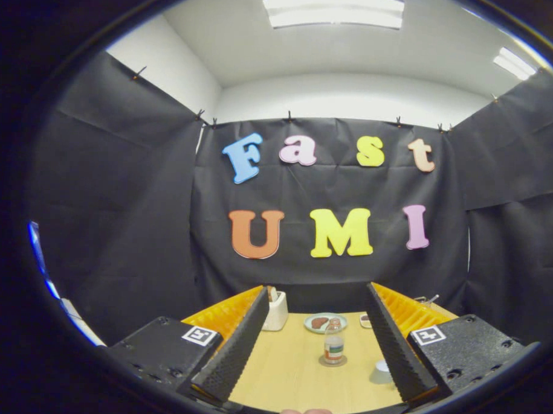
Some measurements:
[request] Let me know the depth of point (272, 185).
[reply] It's roughly 1133 mm from the lens.
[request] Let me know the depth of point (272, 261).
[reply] It's roughly 1024 mm from the lens.
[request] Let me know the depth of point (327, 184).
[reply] It's roughly 1088 mm from the lens.
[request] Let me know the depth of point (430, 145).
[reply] It's roughly 1012 mm from the lens.
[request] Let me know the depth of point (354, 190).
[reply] It's roughly 1059 mm from the lens.
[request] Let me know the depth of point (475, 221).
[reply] It's roughly 743 mm from the lens.
